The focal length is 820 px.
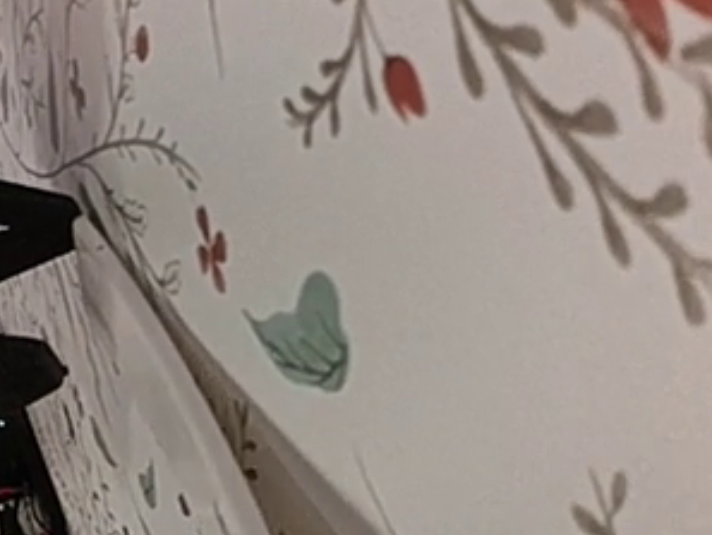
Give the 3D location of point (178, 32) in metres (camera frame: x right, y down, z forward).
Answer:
(-0.025, -0.034, 0.113)

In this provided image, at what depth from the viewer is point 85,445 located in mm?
290

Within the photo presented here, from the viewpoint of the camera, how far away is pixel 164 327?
151 mm

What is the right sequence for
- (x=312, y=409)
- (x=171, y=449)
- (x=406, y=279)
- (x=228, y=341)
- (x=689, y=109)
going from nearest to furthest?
(x=689, y=109) → (x=406, y=279) → (x=312, y=409) → (x=228, y=341) → (x=171, y=449)

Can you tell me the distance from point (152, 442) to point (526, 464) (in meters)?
0.136

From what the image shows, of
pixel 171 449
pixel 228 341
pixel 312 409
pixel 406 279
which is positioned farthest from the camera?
pixel 171 449

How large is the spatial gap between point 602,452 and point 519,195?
0.019 m

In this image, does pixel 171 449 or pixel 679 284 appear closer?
pixel 679 284

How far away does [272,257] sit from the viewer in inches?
3.91

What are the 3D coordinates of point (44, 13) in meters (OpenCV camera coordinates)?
(-0.081, -0.068, 0.199)

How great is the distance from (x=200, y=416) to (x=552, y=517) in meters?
0.081

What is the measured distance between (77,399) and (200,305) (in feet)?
0.574

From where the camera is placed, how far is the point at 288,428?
4.16 inches

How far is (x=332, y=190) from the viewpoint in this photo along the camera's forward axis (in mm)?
83

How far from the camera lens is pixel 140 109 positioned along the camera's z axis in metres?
0.137

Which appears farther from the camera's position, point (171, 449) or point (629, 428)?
point (171, 449)

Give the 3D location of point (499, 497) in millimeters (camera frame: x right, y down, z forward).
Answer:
(12, 20, 68)

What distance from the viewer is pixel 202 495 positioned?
0.153 meters

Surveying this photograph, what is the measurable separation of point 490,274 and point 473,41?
0.018m

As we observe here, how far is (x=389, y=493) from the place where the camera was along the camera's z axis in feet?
0.279

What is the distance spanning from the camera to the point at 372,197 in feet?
0.250
